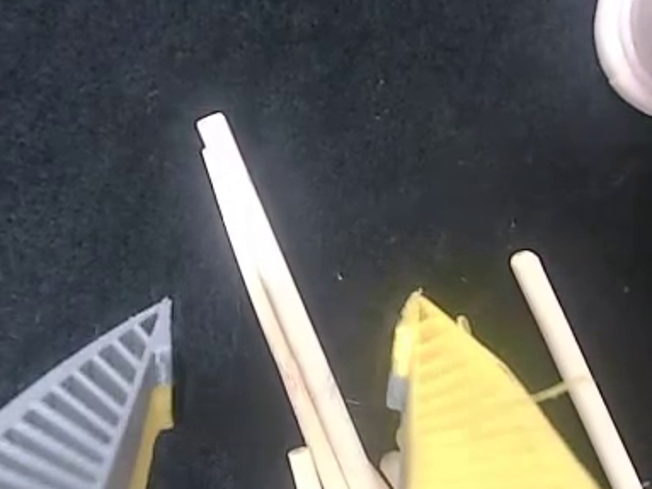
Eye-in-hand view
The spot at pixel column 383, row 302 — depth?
approx. 0.167 m
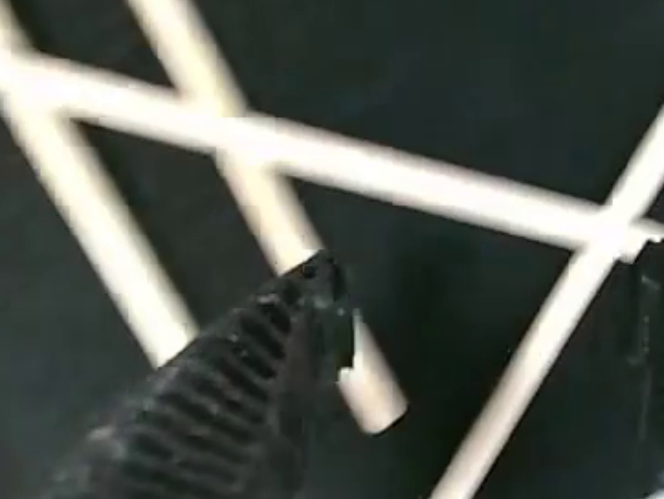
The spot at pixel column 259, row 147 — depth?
approx. 0.147 m
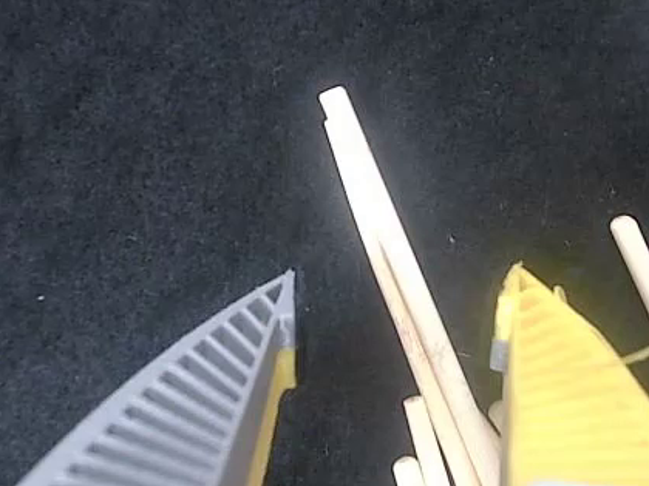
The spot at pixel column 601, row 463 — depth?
approx. 0.080 m
